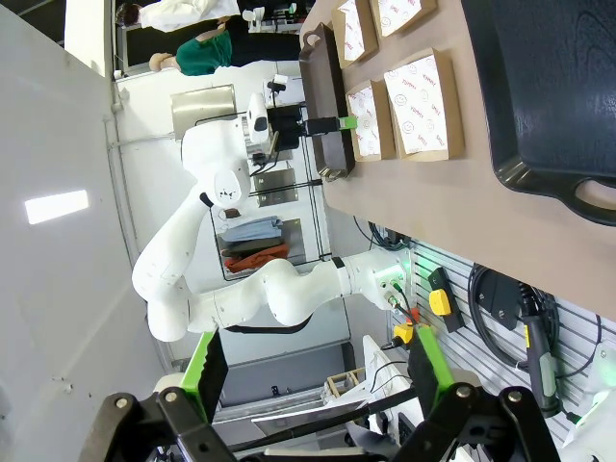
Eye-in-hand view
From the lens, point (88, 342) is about 252.5 centimeters away.
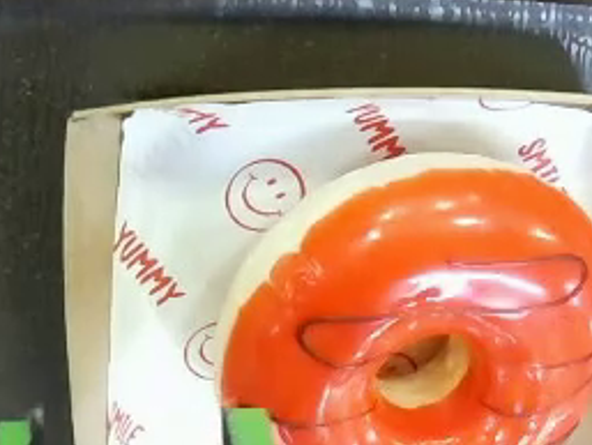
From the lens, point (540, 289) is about 16.9 centimeters away.
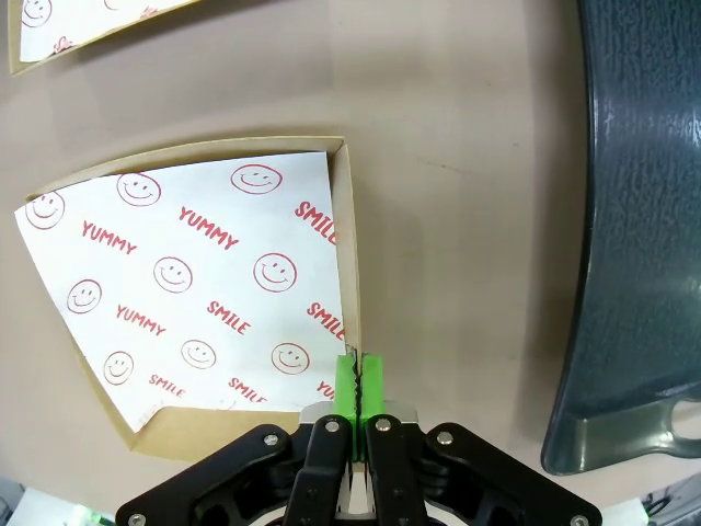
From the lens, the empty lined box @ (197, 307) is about 15.8 centimeters away.
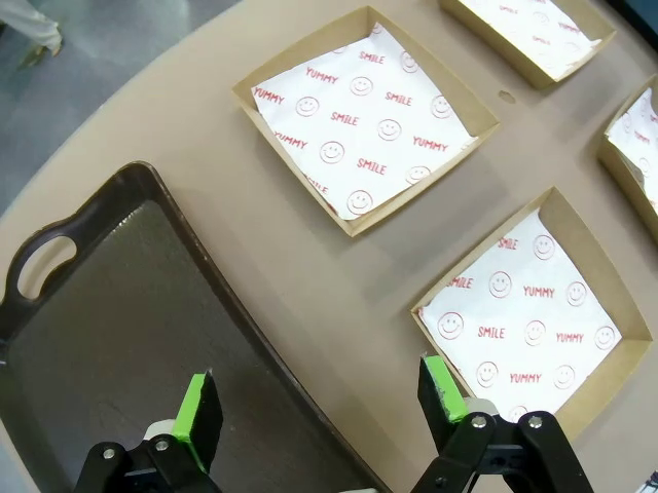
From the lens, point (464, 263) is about 22.6 centimeters away.
